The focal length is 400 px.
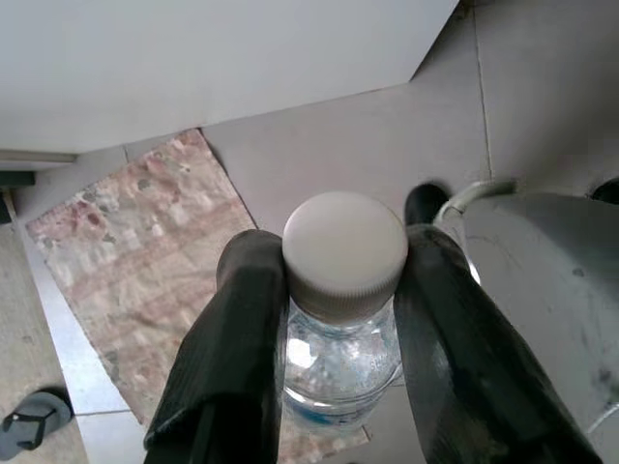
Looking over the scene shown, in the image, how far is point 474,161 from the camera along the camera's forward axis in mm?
612

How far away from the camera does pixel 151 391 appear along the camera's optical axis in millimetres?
762

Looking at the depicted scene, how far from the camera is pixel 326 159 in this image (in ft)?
2.098

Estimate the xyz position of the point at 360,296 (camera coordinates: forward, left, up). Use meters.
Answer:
(0.082, -0.010, -0.014)

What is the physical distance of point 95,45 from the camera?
0.821ft

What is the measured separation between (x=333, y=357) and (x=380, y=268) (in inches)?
1.71

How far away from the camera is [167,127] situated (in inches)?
23.63

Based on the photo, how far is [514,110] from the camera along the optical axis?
0.591 meters

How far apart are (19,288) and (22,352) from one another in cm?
14.5

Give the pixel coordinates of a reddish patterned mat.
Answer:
(136, 279)

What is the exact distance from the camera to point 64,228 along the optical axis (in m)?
0.727

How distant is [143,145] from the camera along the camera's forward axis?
2.229ft

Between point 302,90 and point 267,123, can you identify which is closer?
point 302,90

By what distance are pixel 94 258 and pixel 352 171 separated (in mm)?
505

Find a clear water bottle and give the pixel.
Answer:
(341, 362)

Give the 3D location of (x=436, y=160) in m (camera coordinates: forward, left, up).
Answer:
(0.618, -0.198, 0.110)

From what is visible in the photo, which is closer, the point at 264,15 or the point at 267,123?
the point at 264,15

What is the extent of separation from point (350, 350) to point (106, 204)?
71.7cm

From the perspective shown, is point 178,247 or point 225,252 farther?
point 178,247

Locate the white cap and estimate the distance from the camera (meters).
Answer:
(343, 248), 0.081 meters
